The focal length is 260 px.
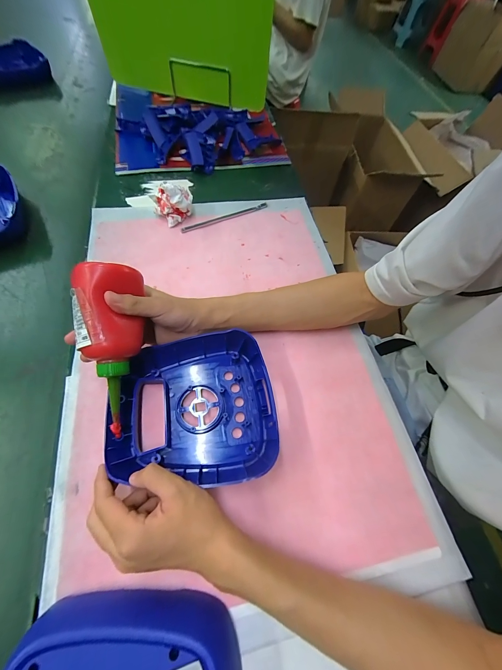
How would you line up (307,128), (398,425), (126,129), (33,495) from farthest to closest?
1. (307,128)
2. (126,129)
3. (398,425)
4. (33,495)

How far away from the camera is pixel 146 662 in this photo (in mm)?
196

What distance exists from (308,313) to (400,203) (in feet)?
3.757

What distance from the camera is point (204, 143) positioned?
58.5cm

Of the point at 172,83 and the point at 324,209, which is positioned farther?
the point at 324,209

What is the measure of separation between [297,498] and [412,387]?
0.281 meters

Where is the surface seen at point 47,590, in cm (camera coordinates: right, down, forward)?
(-18.5, 23.2, 23.9)

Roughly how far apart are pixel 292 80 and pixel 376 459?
1.650 meters

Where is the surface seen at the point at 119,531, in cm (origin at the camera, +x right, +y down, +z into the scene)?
(-10.5, 15.7, 21.0)

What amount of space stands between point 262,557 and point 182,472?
0.112 meters

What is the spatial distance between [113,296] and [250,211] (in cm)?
35.5

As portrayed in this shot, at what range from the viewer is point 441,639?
20.4 centimetres

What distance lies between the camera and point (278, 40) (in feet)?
3.736

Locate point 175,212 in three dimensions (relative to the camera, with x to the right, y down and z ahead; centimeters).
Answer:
(-13.1, -21.4, 45.7)

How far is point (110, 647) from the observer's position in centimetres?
19.8

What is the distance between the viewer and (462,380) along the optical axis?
0.316 m

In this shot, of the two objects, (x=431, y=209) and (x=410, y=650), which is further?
(x=431, y=209)

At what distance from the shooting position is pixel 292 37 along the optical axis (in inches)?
42.15

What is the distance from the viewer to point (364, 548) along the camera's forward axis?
26.9 centimetres

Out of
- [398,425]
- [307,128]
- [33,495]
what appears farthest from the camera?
[307,128]

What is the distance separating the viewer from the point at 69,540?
10.02 inches

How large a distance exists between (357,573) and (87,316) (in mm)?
359

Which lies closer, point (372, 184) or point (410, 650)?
point (410, 650)
